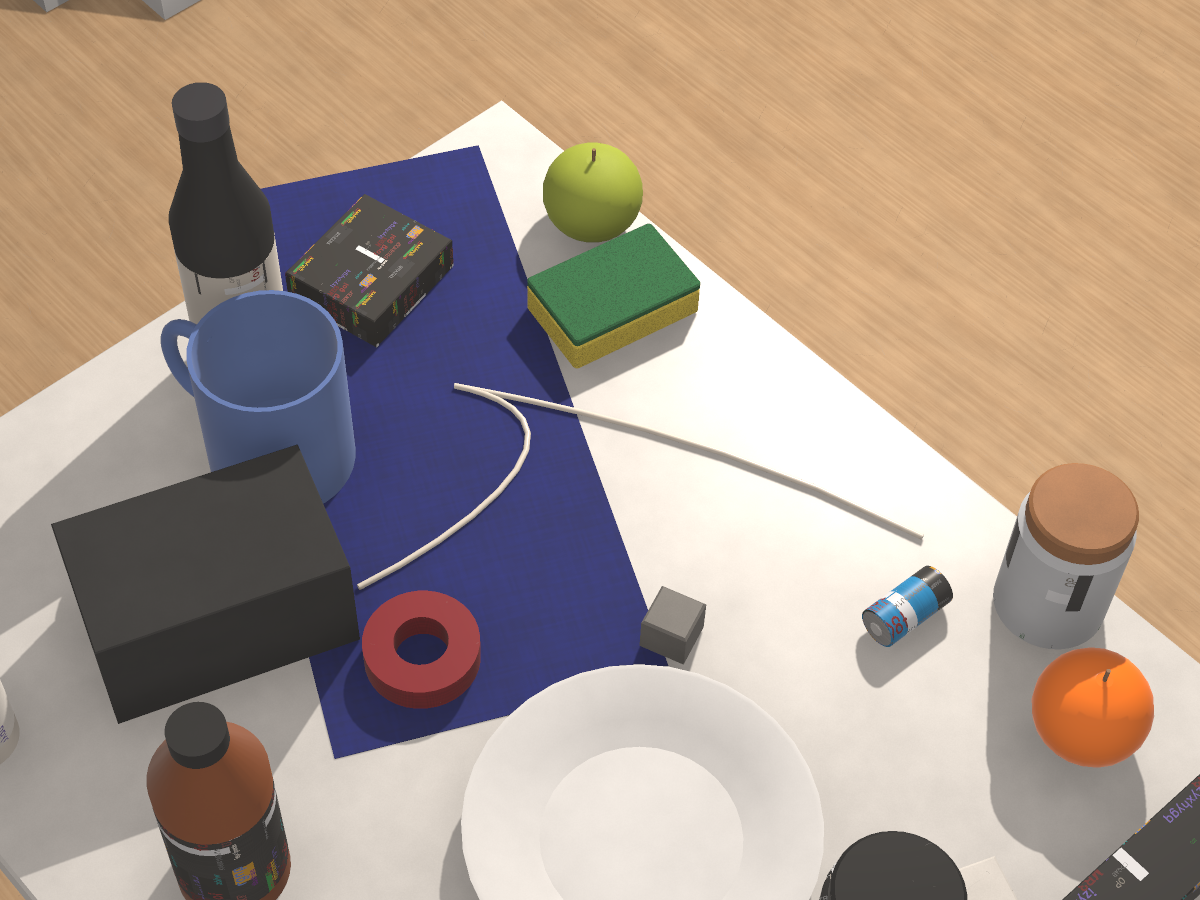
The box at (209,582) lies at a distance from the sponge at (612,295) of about 1.1 ft.
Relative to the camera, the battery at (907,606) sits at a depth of 4.0 ft.
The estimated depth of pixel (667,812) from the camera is 3.8 ft.
